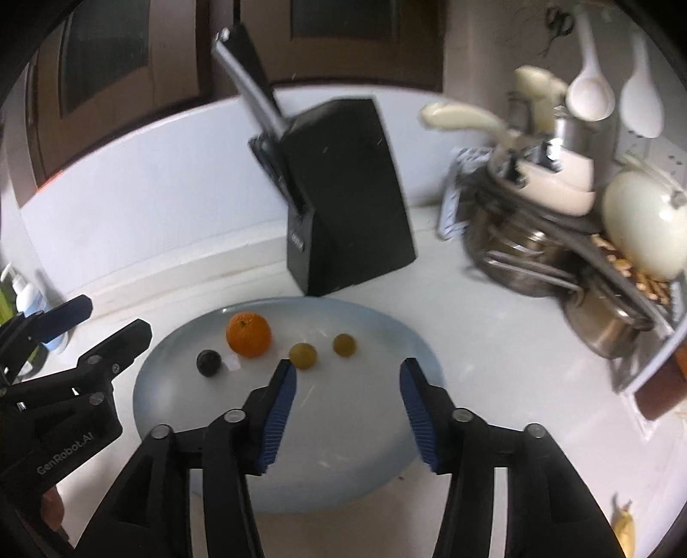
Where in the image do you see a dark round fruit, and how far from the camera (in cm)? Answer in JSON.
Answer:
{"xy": [209, 363], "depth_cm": 23.3}

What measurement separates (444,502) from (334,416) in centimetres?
12.4

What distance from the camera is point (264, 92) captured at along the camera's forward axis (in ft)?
0.53

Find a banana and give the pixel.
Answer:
(625,528)

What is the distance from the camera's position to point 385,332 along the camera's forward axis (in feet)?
0.88

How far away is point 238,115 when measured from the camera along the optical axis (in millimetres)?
248

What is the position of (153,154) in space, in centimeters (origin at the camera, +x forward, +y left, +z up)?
(23.0, 24.3, 17.6)

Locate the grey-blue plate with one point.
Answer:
(423,356)

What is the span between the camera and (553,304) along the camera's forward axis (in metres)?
0.32

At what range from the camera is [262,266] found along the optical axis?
38.6 centimetres

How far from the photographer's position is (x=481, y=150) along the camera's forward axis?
33.2 cm

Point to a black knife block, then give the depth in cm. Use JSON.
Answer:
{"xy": [344, 198], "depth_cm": 25.7}

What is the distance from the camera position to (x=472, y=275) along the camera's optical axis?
366 mm

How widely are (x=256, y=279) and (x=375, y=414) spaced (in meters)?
0.25

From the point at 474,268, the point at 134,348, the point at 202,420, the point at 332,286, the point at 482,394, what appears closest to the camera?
the point at 134,348

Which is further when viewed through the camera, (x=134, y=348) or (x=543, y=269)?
(x=543, y=269)

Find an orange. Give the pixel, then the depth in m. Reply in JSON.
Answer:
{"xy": [249, 335], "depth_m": 0.244}

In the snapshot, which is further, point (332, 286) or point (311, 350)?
point (332, 286)

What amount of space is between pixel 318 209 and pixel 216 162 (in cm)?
16.3

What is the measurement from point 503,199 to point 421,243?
16.6 cm

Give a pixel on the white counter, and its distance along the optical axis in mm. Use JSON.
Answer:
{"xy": [494, 344], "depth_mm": 272}

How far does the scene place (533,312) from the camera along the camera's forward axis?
1.006 ft

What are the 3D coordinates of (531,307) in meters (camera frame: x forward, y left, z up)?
(0.314, -0.266, -0.017)
